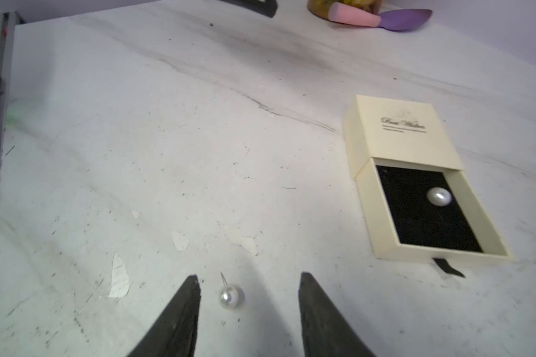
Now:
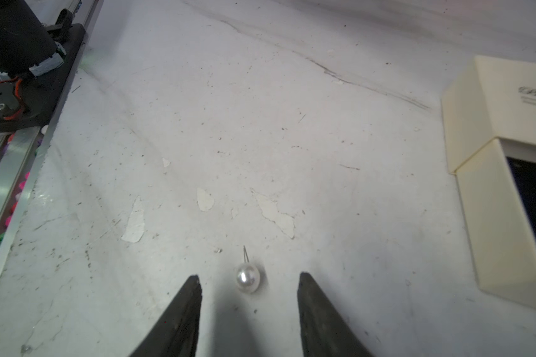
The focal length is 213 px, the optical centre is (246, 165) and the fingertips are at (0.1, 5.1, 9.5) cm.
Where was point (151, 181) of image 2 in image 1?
[125, 235]
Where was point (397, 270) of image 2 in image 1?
[328, 258]
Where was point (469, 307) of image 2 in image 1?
[371, 271]
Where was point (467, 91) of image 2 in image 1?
[354, 121]
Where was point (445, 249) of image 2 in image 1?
[354, 235]
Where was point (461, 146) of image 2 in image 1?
[356, 161]
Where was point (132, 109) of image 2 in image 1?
[86, 165]
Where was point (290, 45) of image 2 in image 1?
[228, 82]
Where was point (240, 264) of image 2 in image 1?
[221, 287]
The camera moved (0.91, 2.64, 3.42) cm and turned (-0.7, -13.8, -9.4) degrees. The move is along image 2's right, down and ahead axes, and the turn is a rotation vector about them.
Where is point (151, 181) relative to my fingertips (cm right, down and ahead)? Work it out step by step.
Match in image 1: (125, 235)
Lens distortion: small, but non-square pixels can throw off triangulation
Depth ≈ 15.7 cm
Right of the camera = (x − centre x) × depth / focal length = (151 − 246) × 15.7 / 213 = -7.0 cm
Down from the camera = (y − centre y) × depth / focal length = (181 − 165) × 15.7 / 213 = 1.2 cm
From the fingertips = (right, down, depth) − fingertips = (-7.0, 1.2, 15.7) − (0.1, 5.1, 9.5) = (-7.1, -3.9, 6.2) cm
Between the fingers? no
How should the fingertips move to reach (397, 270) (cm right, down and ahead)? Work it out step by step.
Match in image 1: (328, 258)
Lens distortion: small
Without the rotation = (328, 258) rotated by (0.7, 13.8, 9.4) degrees = (374, 284)
Shift in x = 374 − 397 = -23 px
Pixels from centre = 374 − 246 = 128 px
Depth = (focal length × move right − pixels from centre × move ahead) / shift = (213 × 0.91 − 128 × 3.42) / (-23) = (193.83 − 437.76) / (-23) = -243.93 / (-23) = 10.6 cm
Right of the camera ≈ 7.6 cm
Down from the camera ≈ 4.9 cm
From the fingertips = (right, down, depth) − fingertips = (7.6, 4.9, 10.6) − (0.1, 5.1, 9.5) = (7.5, -0.2, 1.1) cm
Between the fingers? no
